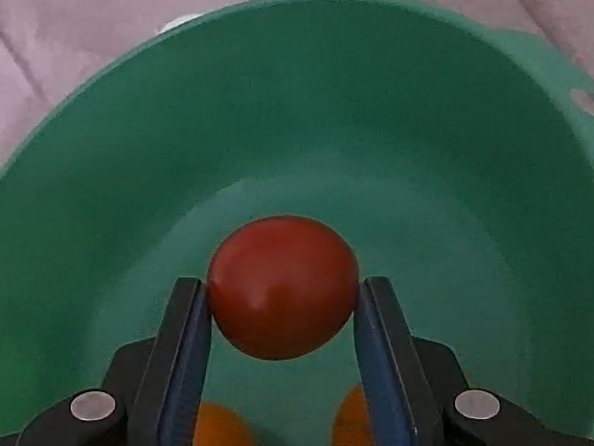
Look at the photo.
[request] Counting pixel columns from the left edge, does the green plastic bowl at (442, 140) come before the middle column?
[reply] no
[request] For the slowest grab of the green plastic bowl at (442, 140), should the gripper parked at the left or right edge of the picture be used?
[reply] left
